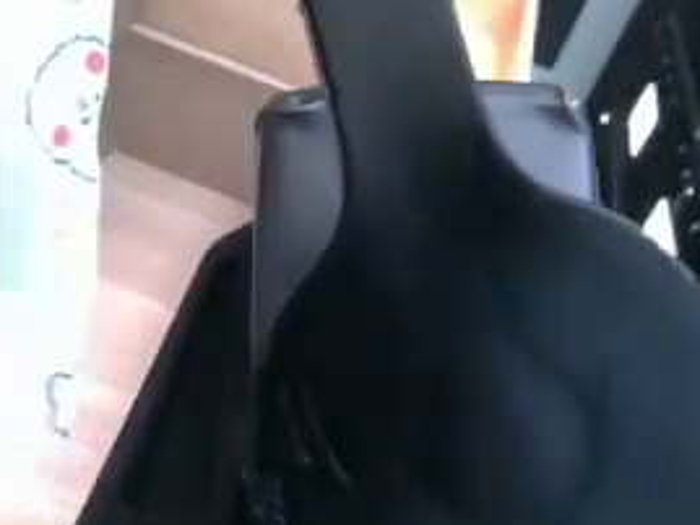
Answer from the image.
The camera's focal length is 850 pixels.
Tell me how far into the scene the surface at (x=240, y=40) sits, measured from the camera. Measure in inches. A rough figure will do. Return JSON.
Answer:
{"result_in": 31}
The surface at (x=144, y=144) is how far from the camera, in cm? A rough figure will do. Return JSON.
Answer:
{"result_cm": 84}
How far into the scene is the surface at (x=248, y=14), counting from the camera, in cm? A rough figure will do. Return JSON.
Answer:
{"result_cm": 78}
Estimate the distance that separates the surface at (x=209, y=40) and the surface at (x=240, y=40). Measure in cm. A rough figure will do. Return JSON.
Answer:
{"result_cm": 3}
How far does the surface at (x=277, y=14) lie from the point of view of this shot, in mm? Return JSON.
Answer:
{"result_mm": 776}
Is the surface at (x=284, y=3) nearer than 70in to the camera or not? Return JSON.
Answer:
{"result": true}
